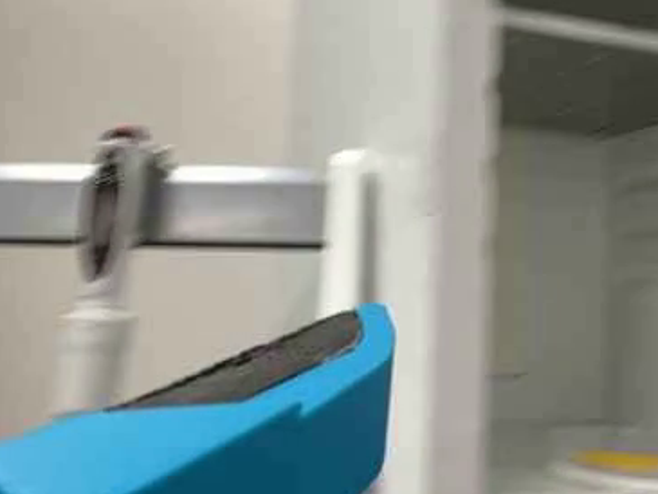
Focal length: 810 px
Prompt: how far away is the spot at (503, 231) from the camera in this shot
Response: 715mm

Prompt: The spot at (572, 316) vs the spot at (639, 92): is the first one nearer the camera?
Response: no

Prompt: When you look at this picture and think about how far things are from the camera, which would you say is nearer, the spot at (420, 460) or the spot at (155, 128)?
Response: the spot at (420, 460)

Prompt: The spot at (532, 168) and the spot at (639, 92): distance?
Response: 141mm

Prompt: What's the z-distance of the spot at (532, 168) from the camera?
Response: 726mm

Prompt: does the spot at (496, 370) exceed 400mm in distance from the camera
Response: yes

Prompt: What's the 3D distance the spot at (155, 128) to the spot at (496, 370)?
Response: 520mm

